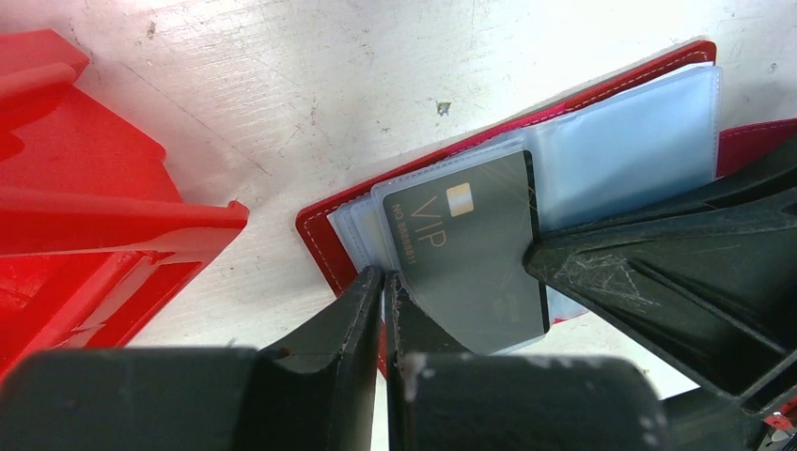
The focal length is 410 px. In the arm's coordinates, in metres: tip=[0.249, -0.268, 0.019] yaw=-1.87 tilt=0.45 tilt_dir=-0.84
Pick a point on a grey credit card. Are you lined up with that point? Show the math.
Grey credit card: at (461, 216)
Going straight down, the gripper lands at: (376, 260)
Error right in the picture ~ 0.029 m
Error up in the picture ~ 0.021 m
Picture right, in the arm's axes = (cos(yaw), sin(yaw)) = (cos(-1.87), sin(-1.87)) = (-0.295, -0.956)
Picture up, in the arm's axes = (-sin(yaw), cos(yaw)) = (0.956, -0.295)
Move = error right * picture right + error up * picture up = 0.029 * (-0.295, -0.956) + 0.021 * (0.956, -0.295) = (0.012, -0.034) m
New position = tip + move = (0.249, -0.268) + (0.012, -0.034) = (0.261, -0.302) m
Distance to move = sqrt(0.012**2 + (-0.034)**2) = 0.036 m
Lined up (within 0.02 m)? 0.036 >= 0.02, so no
